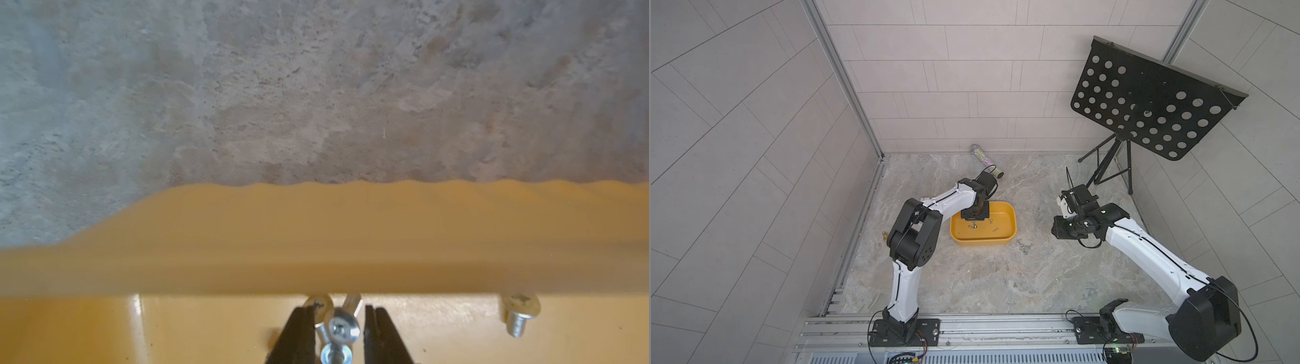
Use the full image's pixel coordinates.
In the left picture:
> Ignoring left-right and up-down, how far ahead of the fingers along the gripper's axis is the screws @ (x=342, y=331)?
Approximately 0.4 inches.
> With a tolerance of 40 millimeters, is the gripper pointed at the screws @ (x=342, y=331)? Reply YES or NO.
YES
